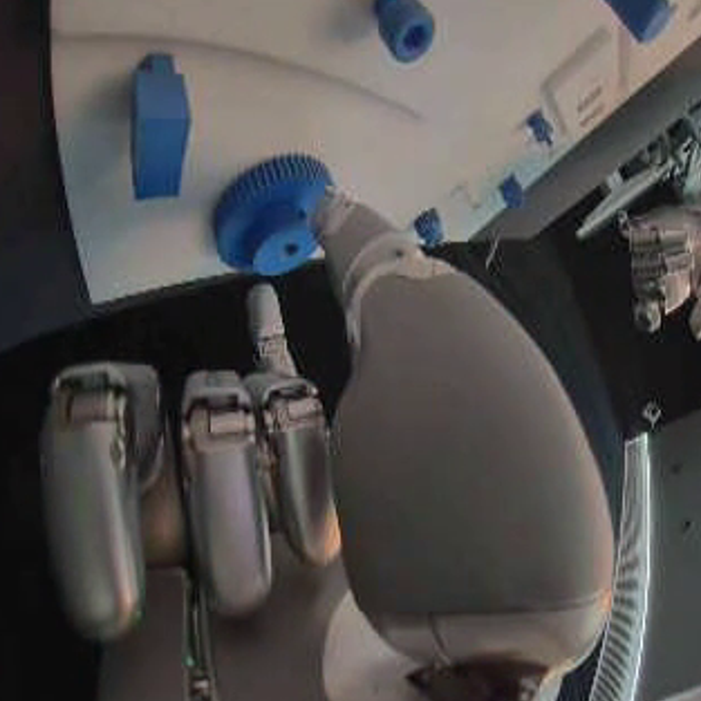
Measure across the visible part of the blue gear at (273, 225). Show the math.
Actual size ~ 4.5 cm
Edge pixels: (273, 160), (273, 274)
Size in the image = 274 - 160 = 114 px
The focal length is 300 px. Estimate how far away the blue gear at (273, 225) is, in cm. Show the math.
Depth = focal length * actual size / size in the image = 300 * 4.5 / 114 = 11.8 cm
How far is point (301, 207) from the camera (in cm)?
12.6
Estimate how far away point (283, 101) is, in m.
0.09
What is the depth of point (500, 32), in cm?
8.7
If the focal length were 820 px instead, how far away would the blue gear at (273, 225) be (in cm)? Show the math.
Depth = focal length * actual size / size in the image = 820 * 4.5 / 114 = 32.4 cm
